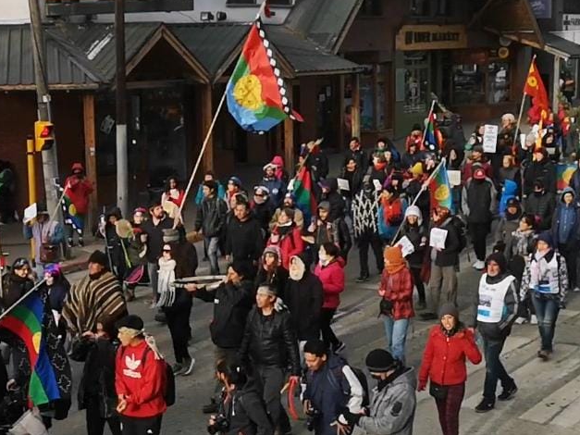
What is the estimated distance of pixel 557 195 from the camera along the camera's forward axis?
675 inches

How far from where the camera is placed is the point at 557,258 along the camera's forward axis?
1326cm

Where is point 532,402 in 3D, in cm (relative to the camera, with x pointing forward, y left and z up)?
(1183, -251, -192)

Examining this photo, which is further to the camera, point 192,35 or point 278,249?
point 192,35

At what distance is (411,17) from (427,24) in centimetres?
100

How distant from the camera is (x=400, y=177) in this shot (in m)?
17.7

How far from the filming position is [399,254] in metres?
12.0

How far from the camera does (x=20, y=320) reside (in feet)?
32.0

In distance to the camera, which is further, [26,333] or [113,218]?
[113,218]

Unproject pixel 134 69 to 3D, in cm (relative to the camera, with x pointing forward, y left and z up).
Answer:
(2406, 336, 320)

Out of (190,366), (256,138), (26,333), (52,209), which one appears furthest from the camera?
(256,138)

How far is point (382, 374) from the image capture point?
317 inches

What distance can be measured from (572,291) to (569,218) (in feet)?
7.11

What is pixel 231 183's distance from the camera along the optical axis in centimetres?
1697

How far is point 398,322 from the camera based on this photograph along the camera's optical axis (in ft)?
40.1

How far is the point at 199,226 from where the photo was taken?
1754 cm

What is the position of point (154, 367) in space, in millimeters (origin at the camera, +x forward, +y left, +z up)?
(8722, 1069, -1184)

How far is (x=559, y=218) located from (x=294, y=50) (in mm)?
14040

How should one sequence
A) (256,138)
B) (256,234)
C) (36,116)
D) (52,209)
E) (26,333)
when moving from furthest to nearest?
(256,138), (36,116), (52,209), (256,234), (26,333)

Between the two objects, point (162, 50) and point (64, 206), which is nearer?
point (64, 206)

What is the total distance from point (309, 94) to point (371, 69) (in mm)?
3493

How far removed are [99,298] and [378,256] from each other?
7541 millimetres

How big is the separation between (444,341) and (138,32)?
15.2 meters
